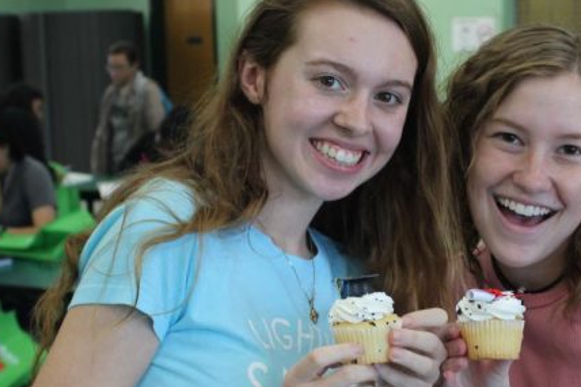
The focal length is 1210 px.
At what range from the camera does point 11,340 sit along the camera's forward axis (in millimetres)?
4392

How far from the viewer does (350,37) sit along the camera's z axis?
4.67ft

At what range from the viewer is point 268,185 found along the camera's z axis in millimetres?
1493

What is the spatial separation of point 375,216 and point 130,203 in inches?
14.1

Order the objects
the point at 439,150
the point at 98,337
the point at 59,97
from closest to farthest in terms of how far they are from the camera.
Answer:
the point at 98,337 → the point at 439,150 → the point at 59,97

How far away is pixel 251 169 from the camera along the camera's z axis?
1492 mm

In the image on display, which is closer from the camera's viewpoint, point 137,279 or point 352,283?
point 137,279

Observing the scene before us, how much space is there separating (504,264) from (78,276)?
55 cm

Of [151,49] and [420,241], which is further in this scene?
[151,49]

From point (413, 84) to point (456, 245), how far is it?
0.24 metres

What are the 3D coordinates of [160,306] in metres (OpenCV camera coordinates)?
(-0.14, 0.12, 1.33)

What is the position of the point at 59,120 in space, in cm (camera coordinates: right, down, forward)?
(-262, -83, 1419)

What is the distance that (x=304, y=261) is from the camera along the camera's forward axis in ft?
4.98

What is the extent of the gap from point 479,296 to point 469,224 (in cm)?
27

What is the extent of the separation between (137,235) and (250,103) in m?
0.26

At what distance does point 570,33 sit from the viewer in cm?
160

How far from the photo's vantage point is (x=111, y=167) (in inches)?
395

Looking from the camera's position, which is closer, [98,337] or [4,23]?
[98,337]

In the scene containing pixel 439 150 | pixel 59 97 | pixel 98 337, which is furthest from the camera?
pixel 59 97

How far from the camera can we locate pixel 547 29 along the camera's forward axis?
1.60 metres

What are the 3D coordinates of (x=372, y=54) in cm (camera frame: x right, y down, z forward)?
(10, -16, 142)

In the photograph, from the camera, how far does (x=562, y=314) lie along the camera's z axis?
1.56 metres

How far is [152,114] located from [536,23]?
8.30m
